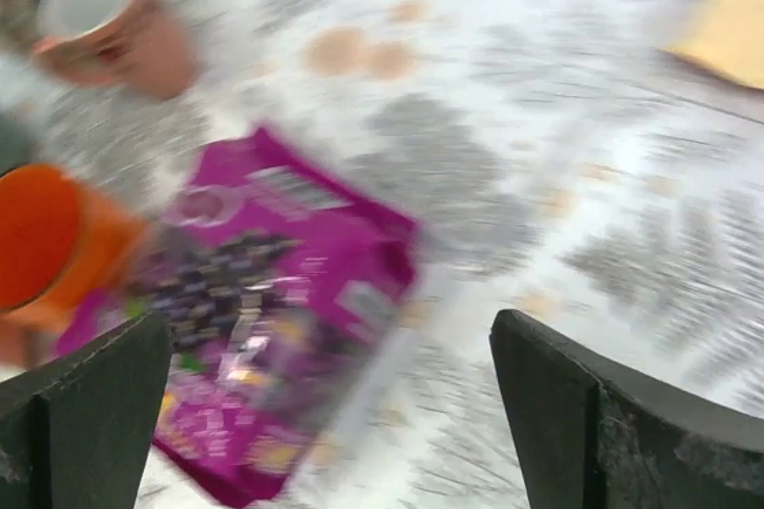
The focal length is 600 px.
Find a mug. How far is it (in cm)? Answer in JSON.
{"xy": [111, 41], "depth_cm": 35.8}
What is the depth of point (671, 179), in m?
0.301
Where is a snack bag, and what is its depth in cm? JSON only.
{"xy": [277, 272], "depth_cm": 26.8}
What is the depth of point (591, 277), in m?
0.297
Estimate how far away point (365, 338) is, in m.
0.291
